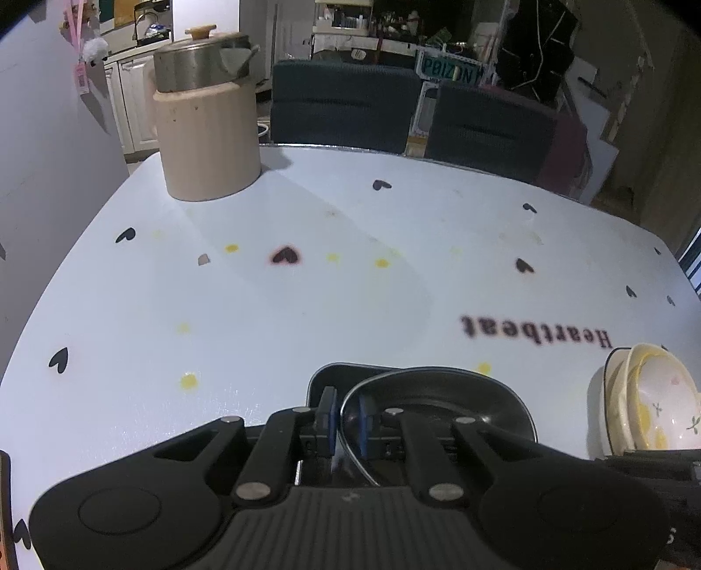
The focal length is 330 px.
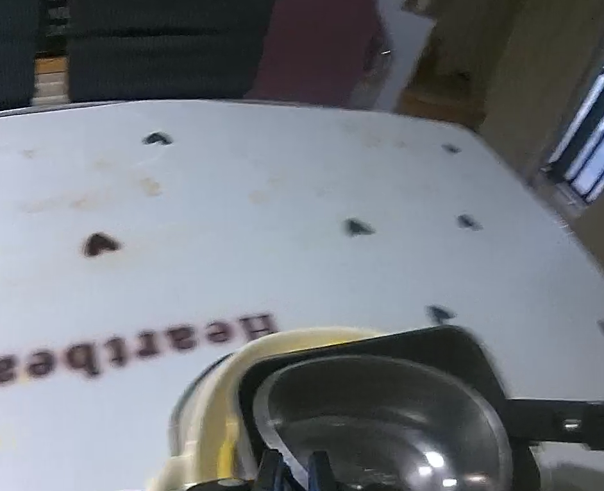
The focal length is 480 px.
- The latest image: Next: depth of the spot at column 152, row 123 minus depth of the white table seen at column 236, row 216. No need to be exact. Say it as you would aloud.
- three inches
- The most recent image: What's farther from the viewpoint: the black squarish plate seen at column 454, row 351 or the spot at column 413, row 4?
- the spot at column 413, row 4
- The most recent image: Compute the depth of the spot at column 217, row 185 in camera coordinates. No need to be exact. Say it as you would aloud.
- seventeen inches
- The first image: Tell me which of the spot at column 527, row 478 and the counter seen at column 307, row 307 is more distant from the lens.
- the counter seen at column 307, row 307
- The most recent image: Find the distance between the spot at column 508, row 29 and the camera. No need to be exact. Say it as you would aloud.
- ninety-seven inches
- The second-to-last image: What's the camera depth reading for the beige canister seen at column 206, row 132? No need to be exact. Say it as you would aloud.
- twelve inches
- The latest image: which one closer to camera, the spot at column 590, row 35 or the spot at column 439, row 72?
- the spot at column 590, row 35
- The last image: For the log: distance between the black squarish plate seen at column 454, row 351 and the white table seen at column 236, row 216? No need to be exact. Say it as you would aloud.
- ten inches
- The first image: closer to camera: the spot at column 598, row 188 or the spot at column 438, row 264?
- the spot at column 438, row 264
